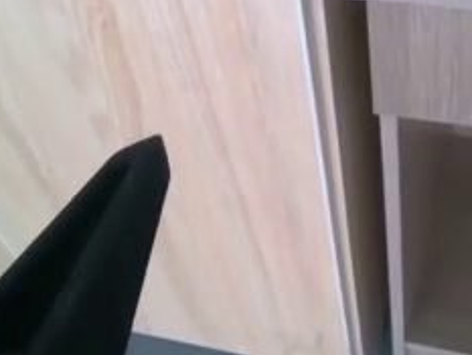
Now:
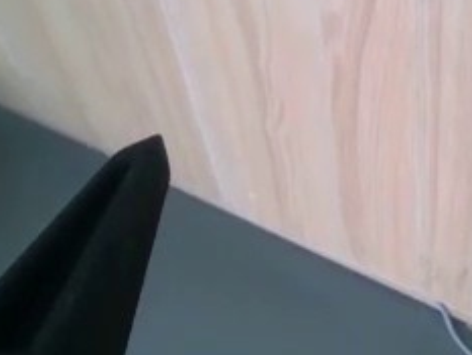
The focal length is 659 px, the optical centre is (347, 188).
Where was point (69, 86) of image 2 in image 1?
out of view
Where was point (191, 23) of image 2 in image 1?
out of view
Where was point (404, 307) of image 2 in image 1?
out of view
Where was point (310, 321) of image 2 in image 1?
out of view
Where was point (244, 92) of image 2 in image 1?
[36, 202]
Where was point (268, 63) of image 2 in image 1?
[51, 171]
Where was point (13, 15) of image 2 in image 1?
out of view
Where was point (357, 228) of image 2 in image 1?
[200, 313]
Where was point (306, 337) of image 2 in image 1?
out of view
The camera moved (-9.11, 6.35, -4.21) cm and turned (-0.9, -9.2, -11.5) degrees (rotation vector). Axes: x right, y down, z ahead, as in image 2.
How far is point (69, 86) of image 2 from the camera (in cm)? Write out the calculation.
Same point in image 1: out of view, so can't triangulate
Depth by eye ≈ 103.0 cm
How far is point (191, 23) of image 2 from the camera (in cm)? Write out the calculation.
Same point in image 1: out of view, so can't triangulate
Depth by eye ≈ 75.8 cm
